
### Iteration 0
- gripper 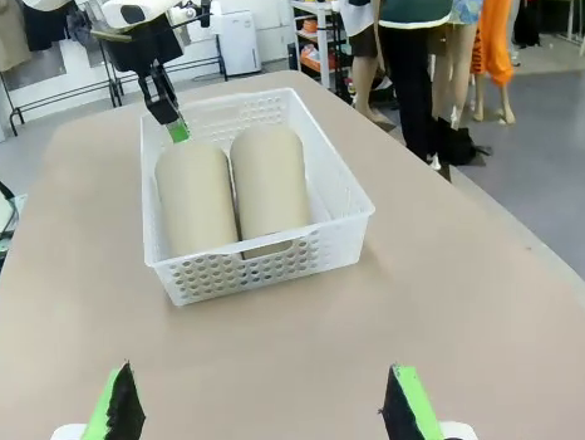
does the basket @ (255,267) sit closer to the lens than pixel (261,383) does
nope
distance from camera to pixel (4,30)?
299 centimetres
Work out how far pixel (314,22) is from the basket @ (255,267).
291 centimetres

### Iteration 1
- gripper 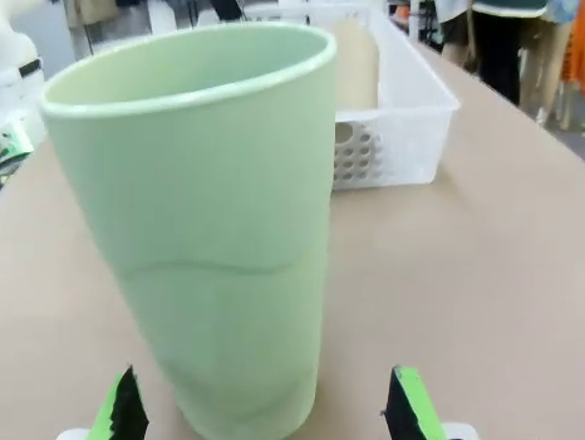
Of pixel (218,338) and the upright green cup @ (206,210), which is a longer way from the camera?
pixel (218,338)
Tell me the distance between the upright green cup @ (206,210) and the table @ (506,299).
21 centimetres
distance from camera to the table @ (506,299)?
25 centimetres

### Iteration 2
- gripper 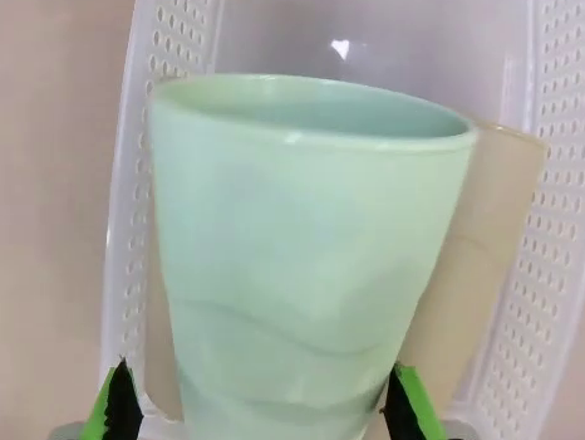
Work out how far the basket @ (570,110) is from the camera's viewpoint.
19 centimetres
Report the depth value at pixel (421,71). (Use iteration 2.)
26 centimetres
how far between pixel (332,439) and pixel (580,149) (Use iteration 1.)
264 centimetres

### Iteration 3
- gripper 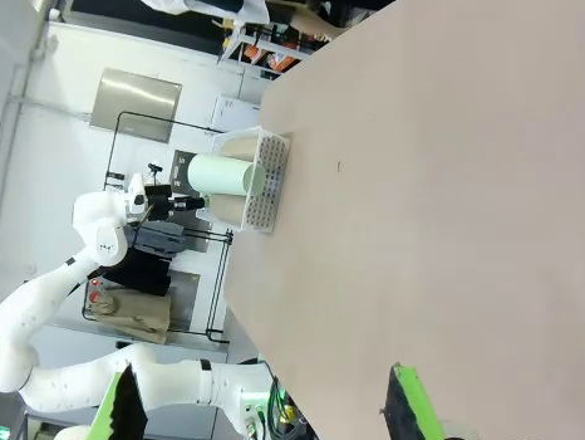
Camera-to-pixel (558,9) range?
30 centimetres

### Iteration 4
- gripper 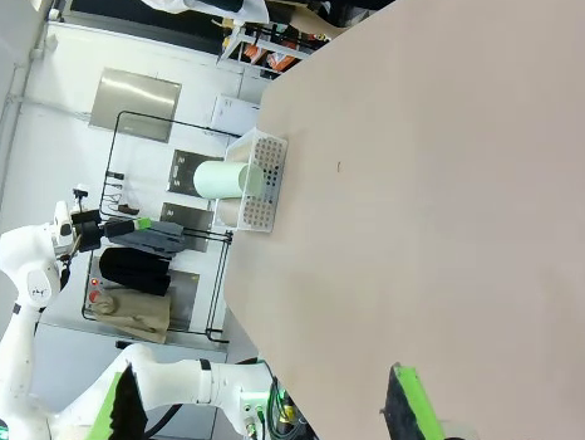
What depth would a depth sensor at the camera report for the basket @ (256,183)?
90 centimetres
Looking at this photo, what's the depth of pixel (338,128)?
69 centimetres
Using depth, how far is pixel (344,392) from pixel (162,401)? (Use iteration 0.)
15 centimetres
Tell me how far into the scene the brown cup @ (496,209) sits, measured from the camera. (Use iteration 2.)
15 centimetres
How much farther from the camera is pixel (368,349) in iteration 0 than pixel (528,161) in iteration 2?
22 centimetres
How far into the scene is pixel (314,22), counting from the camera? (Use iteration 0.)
296 centimetres
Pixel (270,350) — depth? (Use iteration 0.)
38 centimetres
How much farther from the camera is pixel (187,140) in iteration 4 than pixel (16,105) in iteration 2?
378 centimetres
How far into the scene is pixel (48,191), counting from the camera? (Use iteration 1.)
40 centimetres
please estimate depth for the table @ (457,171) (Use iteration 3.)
41 centimetres
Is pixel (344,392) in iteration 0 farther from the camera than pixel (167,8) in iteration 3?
nope
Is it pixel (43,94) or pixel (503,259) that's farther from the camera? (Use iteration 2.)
pixel (43,94)
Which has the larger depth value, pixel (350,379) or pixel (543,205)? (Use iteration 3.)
pixel (350,379)
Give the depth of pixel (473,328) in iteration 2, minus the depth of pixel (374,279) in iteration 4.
-35 centimetres
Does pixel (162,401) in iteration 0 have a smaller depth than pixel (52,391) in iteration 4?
yep
